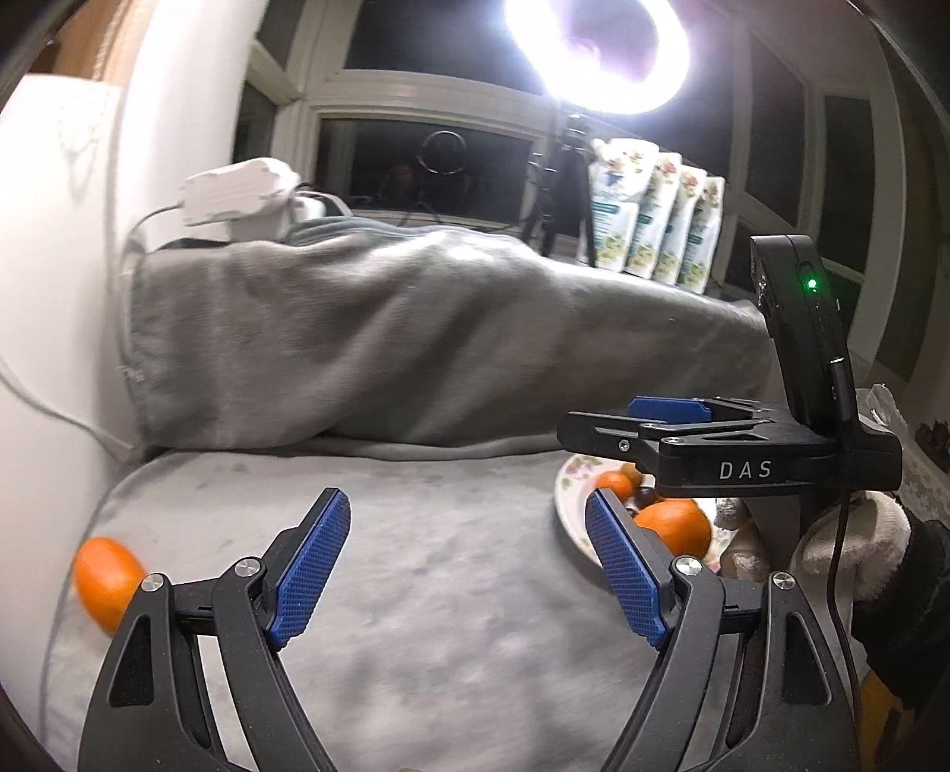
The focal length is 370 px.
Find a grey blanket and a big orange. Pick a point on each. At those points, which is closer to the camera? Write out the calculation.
Grey blanket: pixel (357, 331), depth ≈ 28.8 cm
Big orange: pixel (681, 524), depth ≈ 22.1 cm
Comparison: 22.1 < 28.8
Closer to the camera: big orange
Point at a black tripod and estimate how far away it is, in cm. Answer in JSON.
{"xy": [569, 178], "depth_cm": 37.6}
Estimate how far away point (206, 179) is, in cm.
22.6
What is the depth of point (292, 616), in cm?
6.7
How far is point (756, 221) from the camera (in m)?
1.108
